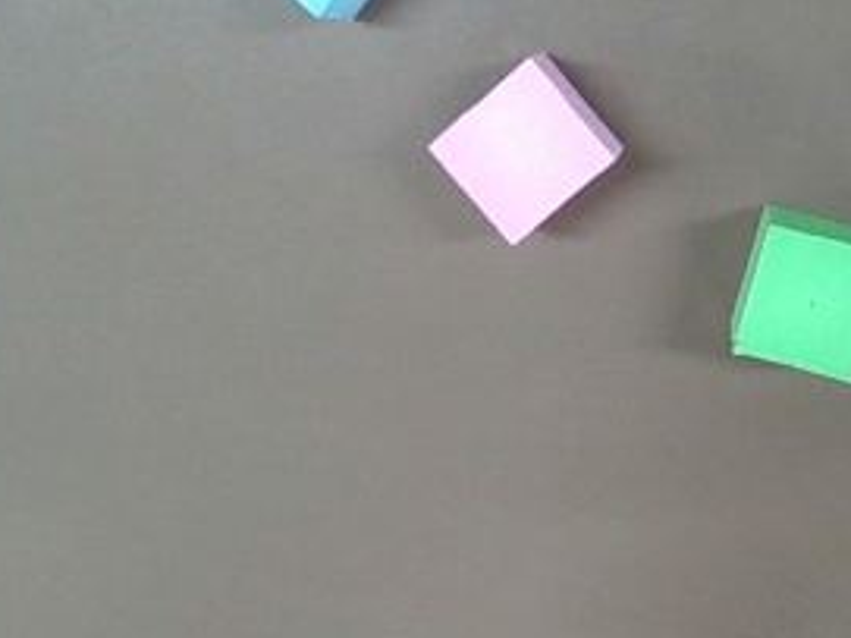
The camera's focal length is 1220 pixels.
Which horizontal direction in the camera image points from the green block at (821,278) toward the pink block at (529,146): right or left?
left

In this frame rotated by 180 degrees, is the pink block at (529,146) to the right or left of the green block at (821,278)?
right

